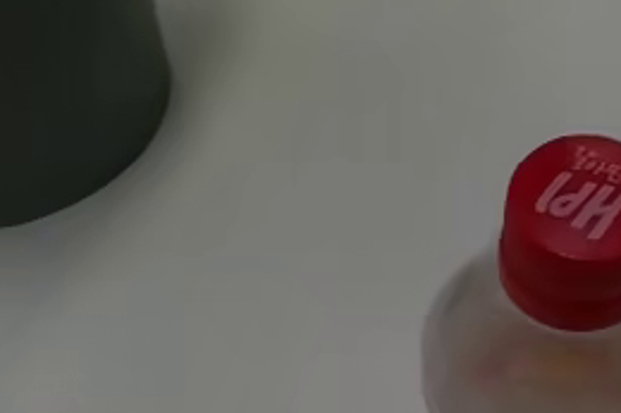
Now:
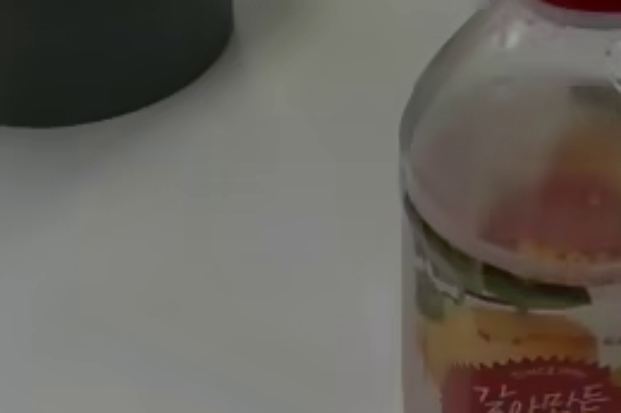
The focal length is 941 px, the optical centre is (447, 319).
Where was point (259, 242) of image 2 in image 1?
[256, 315]
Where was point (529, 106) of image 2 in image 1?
[538, 381]
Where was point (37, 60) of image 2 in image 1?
[1, 175]
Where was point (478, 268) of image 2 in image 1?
out of view
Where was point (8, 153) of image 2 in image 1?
out of view
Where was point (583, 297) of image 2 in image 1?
out of view
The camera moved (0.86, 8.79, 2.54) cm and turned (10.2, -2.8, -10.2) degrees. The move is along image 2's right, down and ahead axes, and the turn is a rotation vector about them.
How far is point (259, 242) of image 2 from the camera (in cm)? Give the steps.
Match in image 1: (256, 315)
Lens distortion: small
Without the rotation = (256, 315) rotated by (-10.2, 2.8, 10.2) degrees = (290, 453)
Shift in y = 453 - 242 = 211 px
Pixels from centre = 453 - 319 = 134 px
Depth = (focal length × move down - pixels from centre × move ahead) / shift = (941 × 8.79 - 134 × 2.54) / 211 = (8271.39 - 340.36) / 211 = 7931.03 / 211 = 37.6 cm
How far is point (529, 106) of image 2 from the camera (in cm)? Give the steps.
Match in image 1: (538, 381)
Lens distortion: small
Without the rotation = (538, 381) rotated by (-10.2, 2.8, 10.2) degrees = (560, 573)
Shift in y = 573 - 106 = 467 px
Pixels from centre = 573 - 319 = 254 px
Depth = (focal length × move down - pixels from centre × move ahead) / shift = (941 × 8.79 - 254 × 2.54) / 467 = (8271.39 - 645.16) / 467 = 7626.23 / 467 = 16.3 cm
